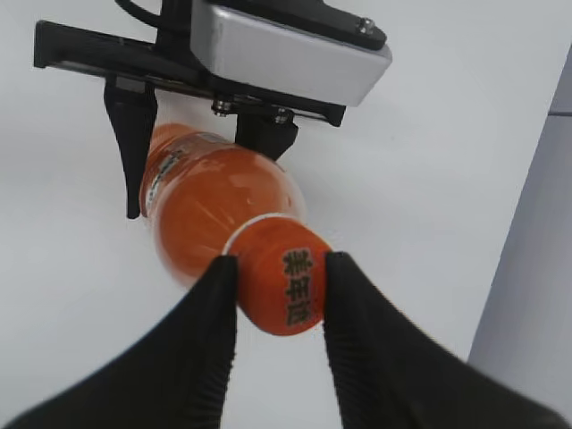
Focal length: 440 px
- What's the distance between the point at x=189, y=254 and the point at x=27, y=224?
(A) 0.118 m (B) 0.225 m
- (B) 0.225 m
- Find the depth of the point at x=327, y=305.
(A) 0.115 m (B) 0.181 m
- (A) 0.115 m
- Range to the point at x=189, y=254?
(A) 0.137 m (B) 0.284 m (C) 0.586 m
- (A) 0.137 m
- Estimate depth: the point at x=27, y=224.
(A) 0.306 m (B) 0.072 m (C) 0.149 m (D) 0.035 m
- (A) 0.306 m
